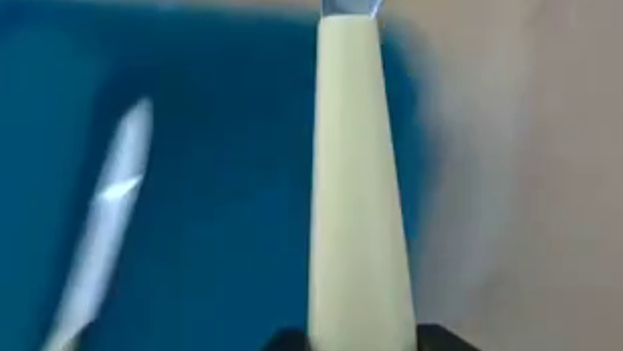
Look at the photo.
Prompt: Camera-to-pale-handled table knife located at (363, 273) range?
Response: The photo places the pale-handled table knife located at (363, 273) at a depth of 9.8 cm.

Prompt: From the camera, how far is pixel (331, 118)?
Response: The z-distance from the camera to pixel (331, 118) is 10.5 cm.

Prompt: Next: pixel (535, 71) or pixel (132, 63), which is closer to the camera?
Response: In the comparison between pixel (535, 71) and pixel (132, 63), the closer to the camera is pixel (535, 71).

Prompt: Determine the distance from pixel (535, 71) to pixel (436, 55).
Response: The distance from pixel (535, 71) to pixel (436, 55) is 3.6 cm.

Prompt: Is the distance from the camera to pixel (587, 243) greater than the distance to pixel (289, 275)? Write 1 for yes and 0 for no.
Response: 0

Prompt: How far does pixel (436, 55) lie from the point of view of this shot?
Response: Pixel (436, 55) has a depth from the camera of 25.1 cm.

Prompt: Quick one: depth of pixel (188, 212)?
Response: Relative to the camera, pixel (188, 212) sits at a depth of 28.0 cm.

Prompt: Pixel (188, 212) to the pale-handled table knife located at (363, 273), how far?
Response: The vector from pixel (188, 212) to the pale-handled table knife located at (363, 273) has a length of 19.2 cm.

